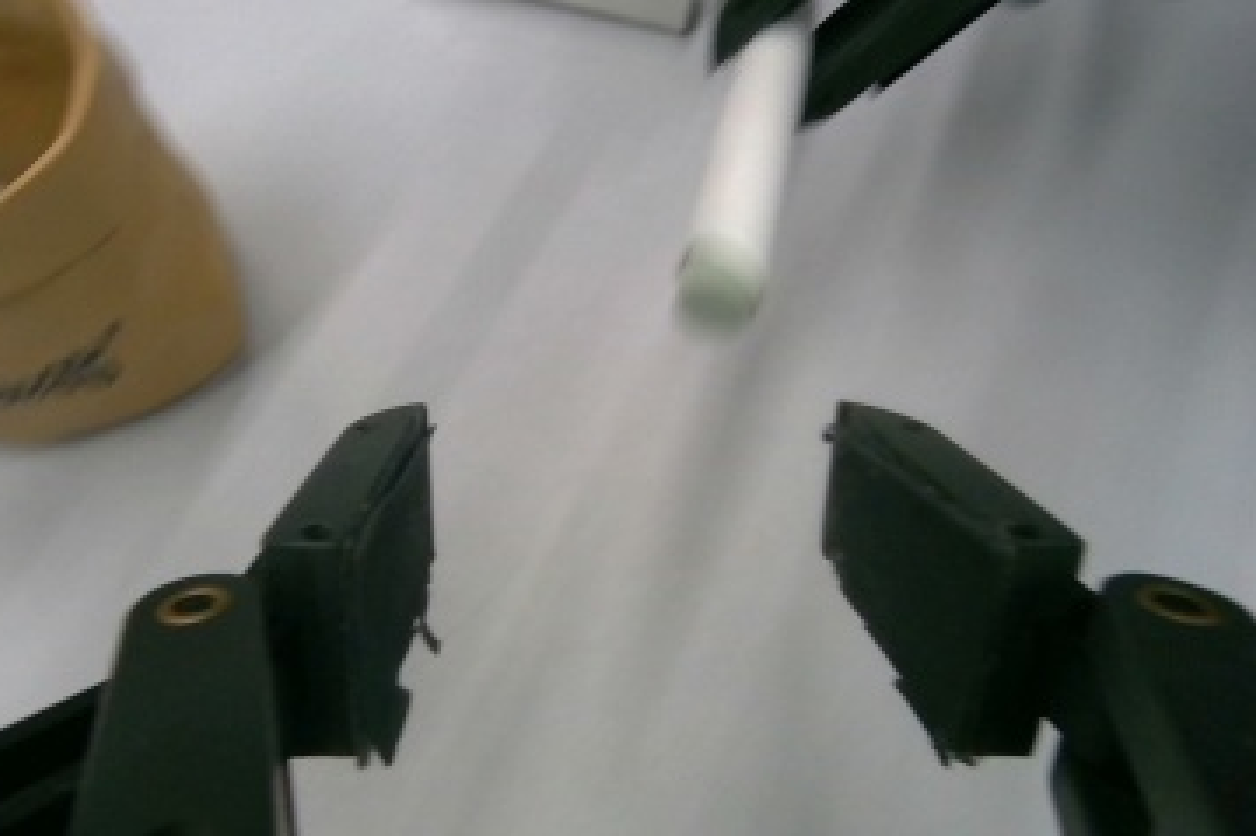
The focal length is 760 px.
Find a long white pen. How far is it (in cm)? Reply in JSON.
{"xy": [725, 257], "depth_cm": 11.0}
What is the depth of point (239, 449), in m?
0.19
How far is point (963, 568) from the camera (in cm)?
7.3
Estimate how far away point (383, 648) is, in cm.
8.0
